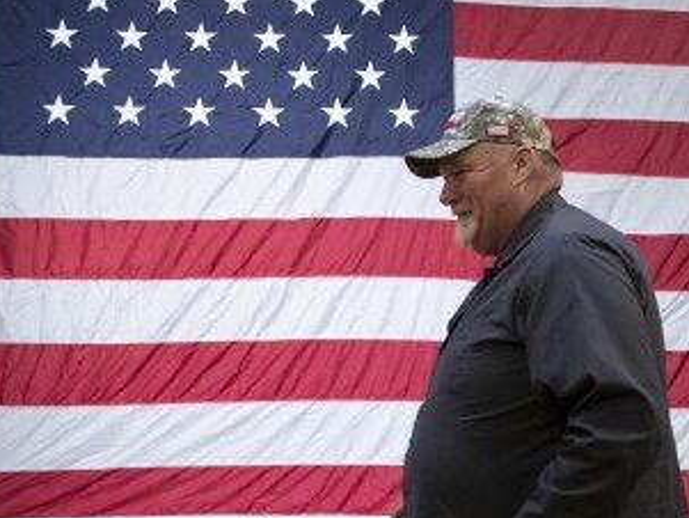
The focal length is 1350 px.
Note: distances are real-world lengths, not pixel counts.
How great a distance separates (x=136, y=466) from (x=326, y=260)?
3.25 feet

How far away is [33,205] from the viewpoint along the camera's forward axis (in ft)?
16.6

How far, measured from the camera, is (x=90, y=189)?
16.6ft

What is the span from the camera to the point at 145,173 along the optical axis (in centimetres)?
509

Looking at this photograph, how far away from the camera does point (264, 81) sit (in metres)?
5.20

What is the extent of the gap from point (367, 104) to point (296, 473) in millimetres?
1405

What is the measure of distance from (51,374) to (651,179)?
7.63 ft

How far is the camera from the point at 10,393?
4910 mm

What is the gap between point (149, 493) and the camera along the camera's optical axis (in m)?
4.87

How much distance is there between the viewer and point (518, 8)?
17.3ft

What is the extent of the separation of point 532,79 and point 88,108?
1.66 m

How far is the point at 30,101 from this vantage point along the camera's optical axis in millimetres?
5125

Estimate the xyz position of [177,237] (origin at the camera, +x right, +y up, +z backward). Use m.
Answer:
(-0.60, 0.08, -5.04)

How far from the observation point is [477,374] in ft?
6.64

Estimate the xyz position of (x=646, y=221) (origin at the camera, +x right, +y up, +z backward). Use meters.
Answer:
(1.16, 0.15, -5.10)

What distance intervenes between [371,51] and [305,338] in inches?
44.8

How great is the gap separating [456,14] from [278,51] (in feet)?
2.30

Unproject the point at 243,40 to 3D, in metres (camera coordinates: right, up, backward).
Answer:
(-0.37, 0.83, -5.23)
